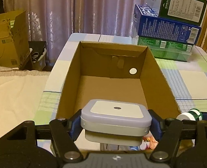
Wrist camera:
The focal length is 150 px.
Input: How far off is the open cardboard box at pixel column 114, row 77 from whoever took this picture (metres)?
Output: 0.512 metres.
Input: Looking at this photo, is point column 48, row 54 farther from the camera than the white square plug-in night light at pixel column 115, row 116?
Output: Yes.
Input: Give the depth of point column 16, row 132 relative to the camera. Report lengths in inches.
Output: 3.1 inches.
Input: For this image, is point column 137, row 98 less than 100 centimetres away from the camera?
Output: Yes.
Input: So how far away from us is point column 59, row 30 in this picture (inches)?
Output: 62.6 inches.
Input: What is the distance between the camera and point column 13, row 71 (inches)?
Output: 37.0 inches.
